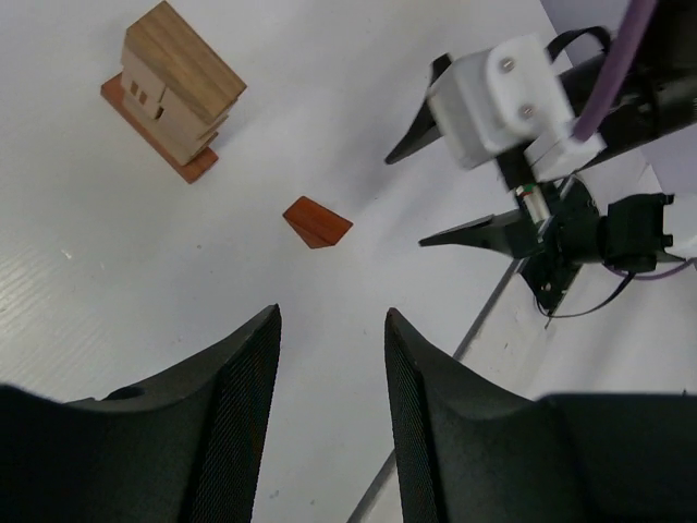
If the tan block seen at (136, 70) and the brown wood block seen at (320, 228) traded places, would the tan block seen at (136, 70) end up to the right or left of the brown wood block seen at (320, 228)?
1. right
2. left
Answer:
1.
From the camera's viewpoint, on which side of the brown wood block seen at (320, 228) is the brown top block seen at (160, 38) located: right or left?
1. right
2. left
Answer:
2.
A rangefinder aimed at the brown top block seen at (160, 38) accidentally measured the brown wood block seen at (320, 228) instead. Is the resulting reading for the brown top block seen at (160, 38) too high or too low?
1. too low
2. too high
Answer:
2.
